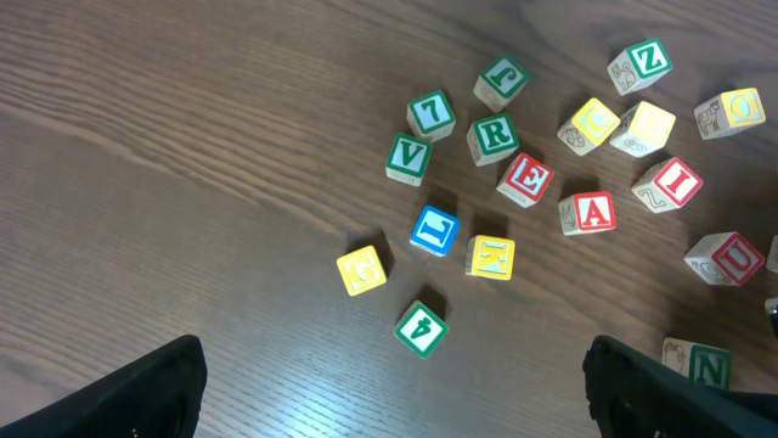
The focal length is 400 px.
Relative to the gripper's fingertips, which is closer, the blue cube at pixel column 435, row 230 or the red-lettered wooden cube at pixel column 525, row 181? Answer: the blue cube
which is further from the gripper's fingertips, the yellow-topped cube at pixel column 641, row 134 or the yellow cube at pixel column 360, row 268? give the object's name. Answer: the yellow-topped cube
